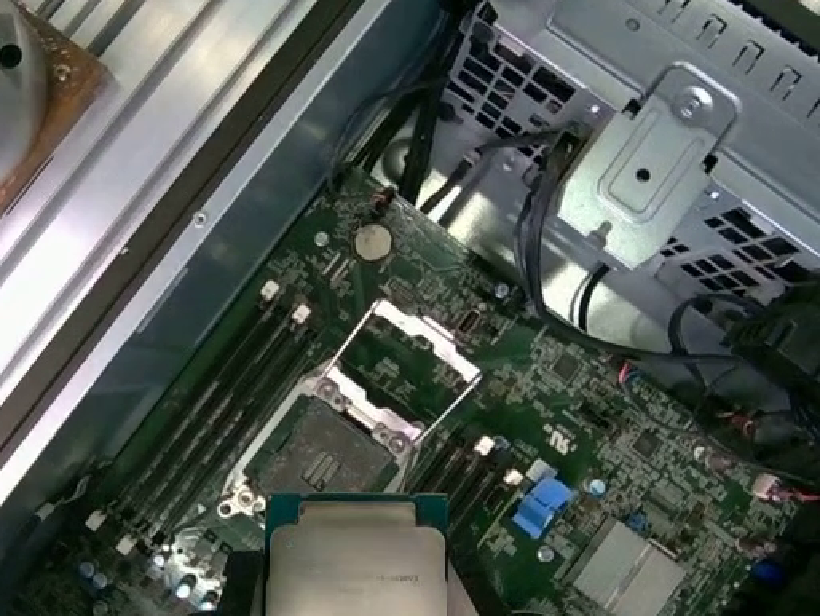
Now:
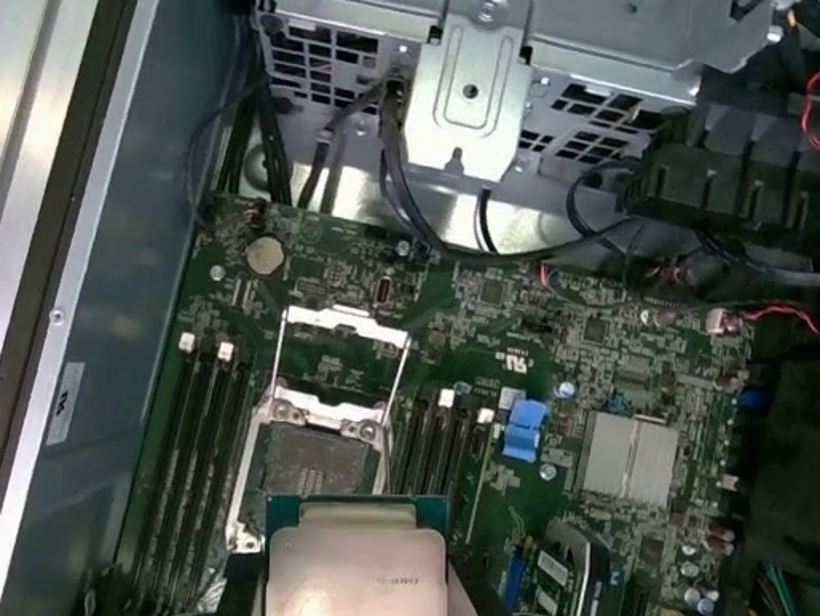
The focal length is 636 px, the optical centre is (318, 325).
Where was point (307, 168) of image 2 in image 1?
[442, 179]
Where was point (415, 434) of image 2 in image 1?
[439, 466]
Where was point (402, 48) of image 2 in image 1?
[594, 108]
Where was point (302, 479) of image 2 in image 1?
[317, 461]
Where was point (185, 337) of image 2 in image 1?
[270, 285]
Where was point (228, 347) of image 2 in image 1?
[305, 311]
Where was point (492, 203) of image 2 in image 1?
[600, 285]
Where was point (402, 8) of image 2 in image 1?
[612, 71]
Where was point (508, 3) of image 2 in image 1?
[713, 109]
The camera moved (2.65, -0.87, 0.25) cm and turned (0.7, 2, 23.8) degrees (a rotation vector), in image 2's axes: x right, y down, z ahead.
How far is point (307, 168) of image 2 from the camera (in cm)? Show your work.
Same point in image 1: (442, 179)
Lens distortion: small
With the camera's turn undone = (442, 179) rotated by (-0.7, -2, -23.8) degrees = (352, 155)
Shift in x = 352 - 307 = 45 px
Pixels from centre = 352 - 318 = 34 px
Depth = (focal length * move right - pixels from centre * move ahead) / shift = (636 * 2.65 - 34 * 0.25) / 45 = (1685.4 - 8.5) / 45 = 1676.9 / 45 = 37.3 cm
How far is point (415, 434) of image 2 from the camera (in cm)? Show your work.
Same point in image 1: (439, 466)
Lens distortion: small
With the camera's turn undone = (439, 466) rotated by (-0.7, -2, -23.8) degrees = (465, 417)
Shift in x = 465 - 415 = 50 px
Pixels from centre = 465 - 318 = 147 px
Depth = (focal length * move right - pixels from centre * move ahead) / shift = (636 * 2.65 - 147 * 0.25) / 50 = (1685.4 - 36.75) / 50 = 1648.65 / 50 = 33.0 cm
